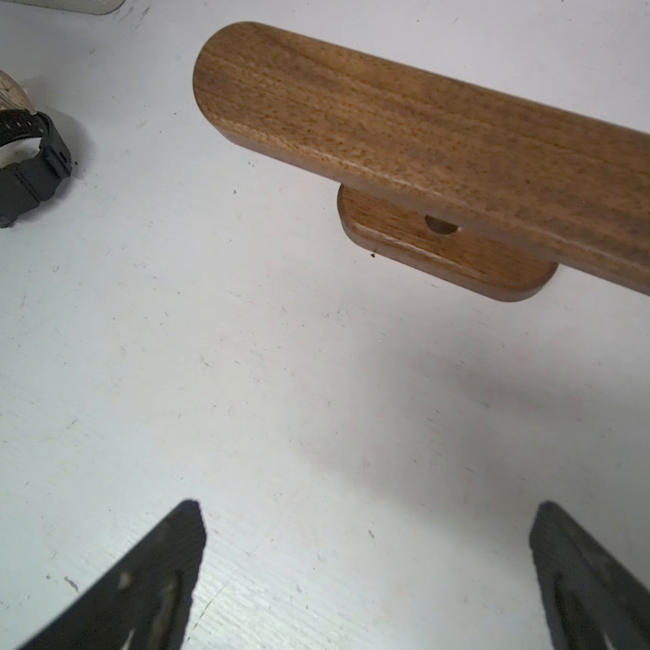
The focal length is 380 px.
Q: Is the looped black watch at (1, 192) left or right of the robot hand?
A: left
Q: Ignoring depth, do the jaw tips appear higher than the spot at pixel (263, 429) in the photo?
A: no
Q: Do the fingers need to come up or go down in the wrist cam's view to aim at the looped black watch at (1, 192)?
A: up
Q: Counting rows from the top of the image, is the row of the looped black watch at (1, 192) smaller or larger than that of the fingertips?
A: smaller
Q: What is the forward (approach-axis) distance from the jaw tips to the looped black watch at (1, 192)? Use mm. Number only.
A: 181
